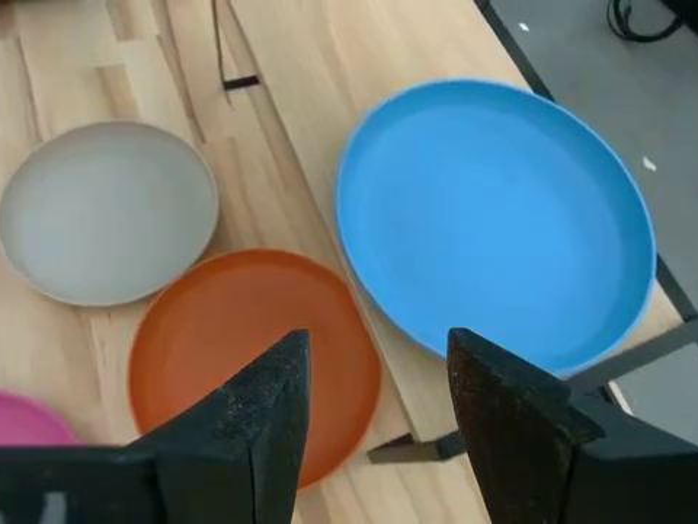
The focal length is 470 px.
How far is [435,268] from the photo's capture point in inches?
10.87

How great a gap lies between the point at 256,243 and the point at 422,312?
0.223 metres

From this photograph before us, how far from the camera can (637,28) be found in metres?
1.997

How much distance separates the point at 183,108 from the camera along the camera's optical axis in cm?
48.9

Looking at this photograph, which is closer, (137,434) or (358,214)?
(358,214)

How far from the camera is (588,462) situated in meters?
0.056

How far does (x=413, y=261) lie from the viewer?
0.905ft

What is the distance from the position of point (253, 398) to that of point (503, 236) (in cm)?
24.7

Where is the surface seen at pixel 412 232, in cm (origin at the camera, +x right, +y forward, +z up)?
(3.8, 28.3, 1.8)

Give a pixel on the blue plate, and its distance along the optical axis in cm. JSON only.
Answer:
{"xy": [496, 219], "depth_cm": 29.6}

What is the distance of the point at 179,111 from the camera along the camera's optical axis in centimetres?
48.8

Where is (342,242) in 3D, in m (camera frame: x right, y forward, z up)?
(-0.004, 0.259, 0.011)

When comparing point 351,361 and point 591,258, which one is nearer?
point 591,258

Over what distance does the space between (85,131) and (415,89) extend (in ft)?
1.082

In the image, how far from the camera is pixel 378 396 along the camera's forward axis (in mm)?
375

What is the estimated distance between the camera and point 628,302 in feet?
0.891

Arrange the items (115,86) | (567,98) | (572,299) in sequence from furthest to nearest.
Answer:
(567,98), (115,86), (572,299)

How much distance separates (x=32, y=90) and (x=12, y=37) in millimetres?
78
